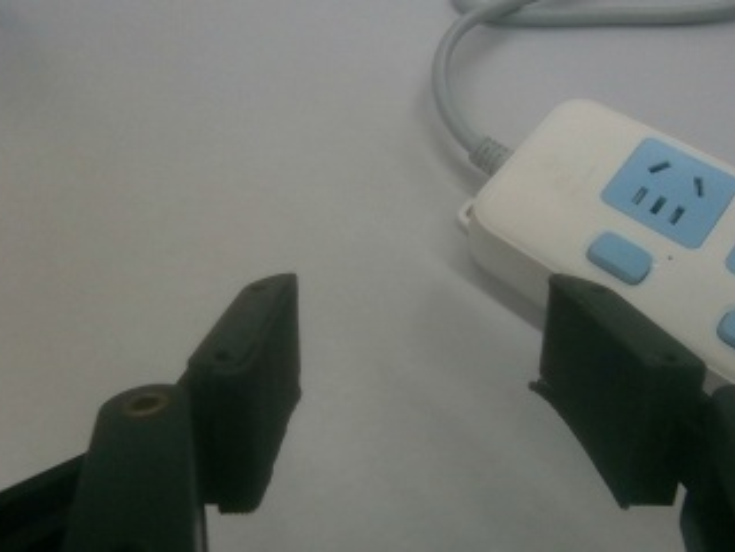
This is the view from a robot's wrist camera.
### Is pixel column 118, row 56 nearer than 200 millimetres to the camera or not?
nope

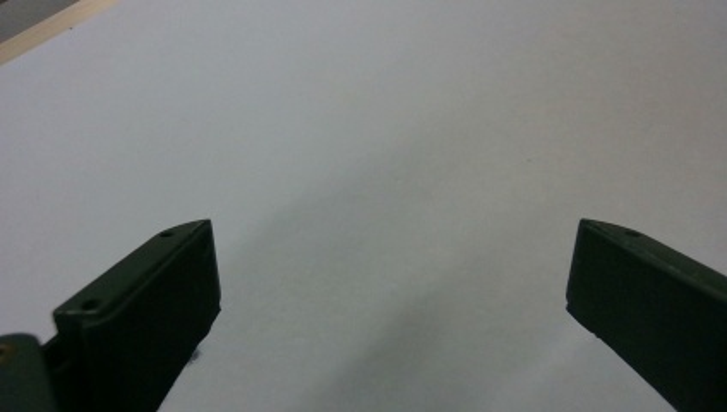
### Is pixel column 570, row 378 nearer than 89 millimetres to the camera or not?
nope

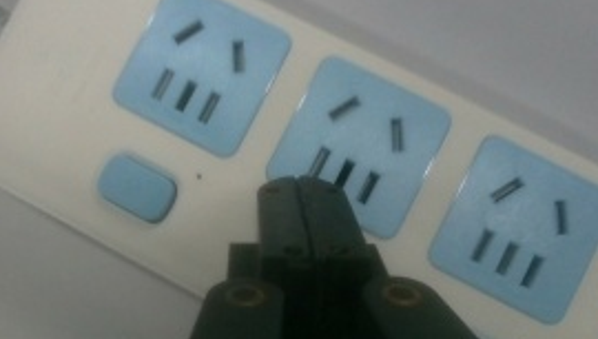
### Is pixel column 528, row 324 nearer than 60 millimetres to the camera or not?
nope

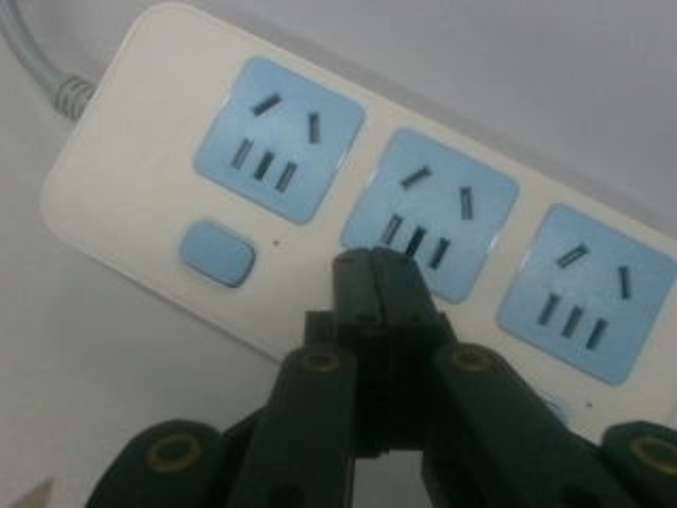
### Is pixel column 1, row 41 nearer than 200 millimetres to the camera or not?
yep

